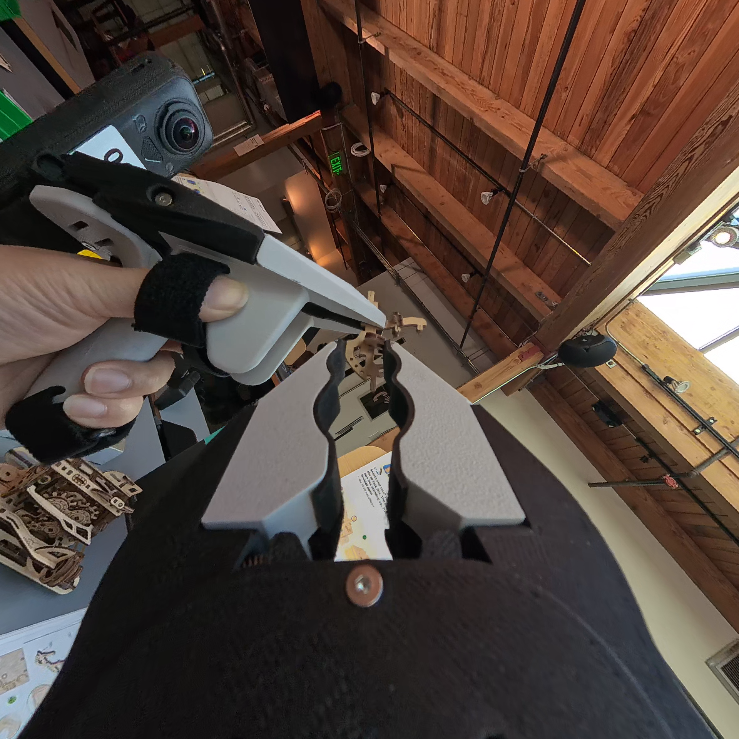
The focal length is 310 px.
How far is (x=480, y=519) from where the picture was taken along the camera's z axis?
6.4 centimetres

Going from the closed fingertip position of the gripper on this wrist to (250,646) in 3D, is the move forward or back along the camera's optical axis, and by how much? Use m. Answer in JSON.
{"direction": "back", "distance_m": 0.109}

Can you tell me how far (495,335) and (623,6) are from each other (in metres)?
3.23

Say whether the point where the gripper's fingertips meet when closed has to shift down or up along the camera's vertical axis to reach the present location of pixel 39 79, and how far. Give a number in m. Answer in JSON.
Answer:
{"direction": "up", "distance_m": 0.963}

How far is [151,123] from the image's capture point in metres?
0.16

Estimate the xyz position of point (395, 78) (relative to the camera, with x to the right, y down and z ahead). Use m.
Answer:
(0.304, -3.458, 3.682)

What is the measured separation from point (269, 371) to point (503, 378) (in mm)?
3100

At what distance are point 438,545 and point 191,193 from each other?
0.14 metres

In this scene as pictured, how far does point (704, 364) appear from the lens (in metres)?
2.81

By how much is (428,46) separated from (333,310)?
13.989 feet

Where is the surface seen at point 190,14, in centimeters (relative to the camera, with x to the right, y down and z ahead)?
(-250.6, -497.7, 434.6)

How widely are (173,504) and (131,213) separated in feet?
0.37

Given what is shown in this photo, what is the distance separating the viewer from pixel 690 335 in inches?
118.76

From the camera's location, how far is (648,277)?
225.7cm

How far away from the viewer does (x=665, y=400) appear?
2.72 meters

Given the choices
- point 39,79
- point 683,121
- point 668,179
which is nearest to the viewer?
point 39,79

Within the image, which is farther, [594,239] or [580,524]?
[594,239]

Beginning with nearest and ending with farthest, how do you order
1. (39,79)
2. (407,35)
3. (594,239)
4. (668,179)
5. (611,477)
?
(39,79)
(668,179)
(594,239)
(407,35)
(611,477)

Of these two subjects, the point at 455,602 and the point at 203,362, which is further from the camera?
the point at 203,362

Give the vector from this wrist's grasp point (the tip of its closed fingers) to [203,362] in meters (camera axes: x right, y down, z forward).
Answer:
(-0.083, 0.010, 0.005)

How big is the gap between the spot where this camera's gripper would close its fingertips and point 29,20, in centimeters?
201.1

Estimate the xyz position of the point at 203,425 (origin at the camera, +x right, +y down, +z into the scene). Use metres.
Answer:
(-0.399, 0.135, 0.746)

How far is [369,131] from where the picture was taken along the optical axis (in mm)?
3952

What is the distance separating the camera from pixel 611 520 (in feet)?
11.59

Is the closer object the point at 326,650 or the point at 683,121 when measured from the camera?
the point at 326,650

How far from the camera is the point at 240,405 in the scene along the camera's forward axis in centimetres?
240.9

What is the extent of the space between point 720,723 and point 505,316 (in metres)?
4.43
